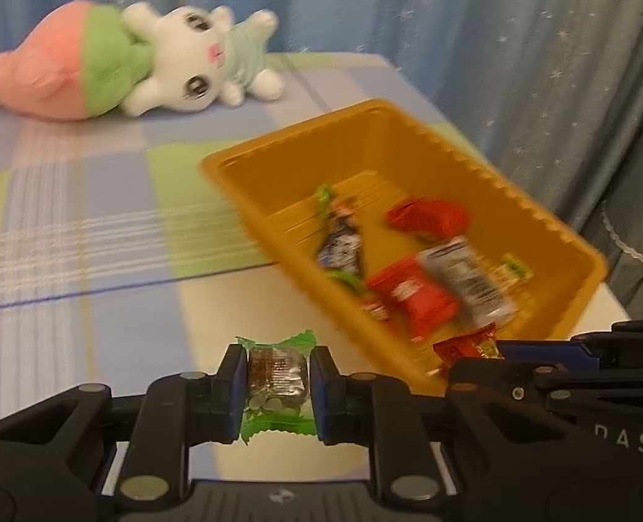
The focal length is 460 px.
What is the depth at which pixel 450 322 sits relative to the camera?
1.144ft

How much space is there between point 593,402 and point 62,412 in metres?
0.137

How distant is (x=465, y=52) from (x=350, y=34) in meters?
0.298

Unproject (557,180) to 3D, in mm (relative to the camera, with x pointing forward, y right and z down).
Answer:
(1234, 706, -230)

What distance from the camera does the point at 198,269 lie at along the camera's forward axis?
1.139 ft

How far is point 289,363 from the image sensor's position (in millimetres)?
143

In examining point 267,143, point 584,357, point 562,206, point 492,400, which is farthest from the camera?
point 562,206

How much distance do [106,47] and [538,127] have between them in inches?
45.02

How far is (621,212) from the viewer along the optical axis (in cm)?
114.8

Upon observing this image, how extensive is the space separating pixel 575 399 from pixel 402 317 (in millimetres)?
216

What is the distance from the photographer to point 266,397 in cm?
13.8

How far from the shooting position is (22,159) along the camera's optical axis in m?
0.399

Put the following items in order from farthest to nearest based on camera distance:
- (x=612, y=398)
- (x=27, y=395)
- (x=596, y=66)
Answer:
(x=596, y=66) → (x=27, y=395) → (x=612, y=398)

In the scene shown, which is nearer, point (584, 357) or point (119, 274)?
point (584, 357)

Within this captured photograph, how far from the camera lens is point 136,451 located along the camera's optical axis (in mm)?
68

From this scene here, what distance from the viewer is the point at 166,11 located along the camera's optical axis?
57.5 cm

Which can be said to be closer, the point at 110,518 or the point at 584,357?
the point at 110,518

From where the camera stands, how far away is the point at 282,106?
53.6cm

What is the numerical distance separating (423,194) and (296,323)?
186 millimetres

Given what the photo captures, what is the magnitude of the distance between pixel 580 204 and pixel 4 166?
4.731 ft

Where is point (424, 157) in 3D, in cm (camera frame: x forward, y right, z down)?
(41.8, 9.7, -9.5)

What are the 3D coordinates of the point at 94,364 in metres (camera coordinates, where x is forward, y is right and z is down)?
(0.277, -0.150, 0.070)

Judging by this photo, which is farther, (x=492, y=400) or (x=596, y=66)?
(x=596, y=66)
